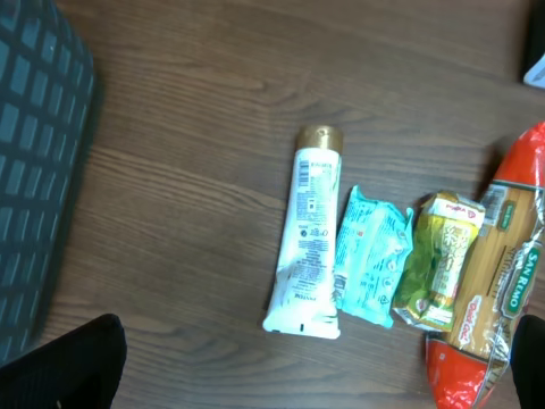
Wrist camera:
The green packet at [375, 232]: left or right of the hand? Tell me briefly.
The green packet at [375, 232]? right.
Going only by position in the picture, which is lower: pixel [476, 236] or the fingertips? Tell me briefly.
The fingertips are lower in the picture.
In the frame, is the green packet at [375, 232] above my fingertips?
Yes.
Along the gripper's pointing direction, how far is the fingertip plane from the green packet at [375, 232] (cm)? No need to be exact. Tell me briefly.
26 cm or so.
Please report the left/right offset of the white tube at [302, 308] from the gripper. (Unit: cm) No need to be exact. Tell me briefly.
Roughly 1 cm to the left.
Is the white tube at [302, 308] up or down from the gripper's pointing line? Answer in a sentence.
You'd move down.
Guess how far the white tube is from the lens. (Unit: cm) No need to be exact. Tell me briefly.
Depth: 36 cm.
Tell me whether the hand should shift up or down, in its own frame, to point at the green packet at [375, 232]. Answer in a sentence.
It's down.
